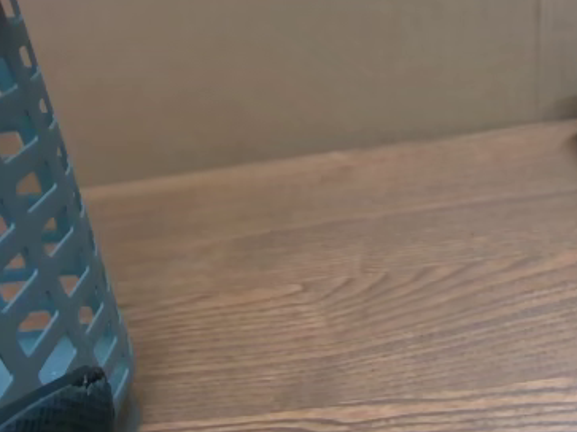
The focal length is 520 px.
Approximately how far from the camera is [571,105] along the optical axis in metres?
0.560

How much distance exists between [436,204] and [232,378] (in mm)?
243

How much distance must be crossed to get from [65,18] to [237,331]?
44.1 cm

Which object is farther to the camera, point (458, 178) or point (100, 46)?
point (100, 46)

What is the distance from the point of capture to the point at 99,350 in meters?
0.282

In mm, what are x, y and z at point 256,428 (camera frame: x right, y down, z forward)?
(-17, 124, 308)

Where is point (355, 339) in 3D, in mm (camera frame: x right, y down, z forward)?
(46, 83, 346)

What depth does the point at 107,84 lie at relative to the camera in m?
0.656

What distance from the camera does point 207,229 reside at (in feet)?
1.747

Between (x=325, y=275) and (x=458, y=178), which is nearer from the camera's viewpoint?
(x=325, y=275)

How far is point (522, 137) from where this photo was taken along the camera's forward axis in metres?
0.547

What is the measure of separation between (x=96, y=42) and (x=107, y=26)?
0.082 ft

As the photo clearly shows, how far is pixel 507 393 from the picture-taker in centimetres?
27.7

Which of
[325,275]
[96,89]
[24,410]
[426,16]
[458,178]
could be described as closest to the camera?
[24,410]

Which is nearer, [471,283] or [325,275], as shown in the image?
[471,283]

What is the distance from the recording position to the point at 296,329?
1.220 ft

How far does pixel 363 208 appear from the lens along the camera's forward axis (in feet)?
1.622

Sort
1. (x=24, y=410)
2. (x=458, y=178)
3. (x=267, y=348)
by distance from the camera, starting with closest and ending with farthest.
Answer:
(x=24, y=410), (x=267, y=348), (x=458, y=178)

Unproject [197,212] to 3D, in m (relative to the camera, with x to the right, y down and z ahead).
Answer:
(-0.093, -0.004, 0.570)

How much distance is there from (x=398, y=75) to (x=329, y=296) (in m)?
0.308

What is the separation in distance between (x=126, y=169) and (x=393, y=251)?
0.422 m

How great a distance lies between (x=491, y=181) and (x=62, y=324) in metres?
0.386

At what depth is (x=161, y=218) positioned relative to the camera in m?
0.578
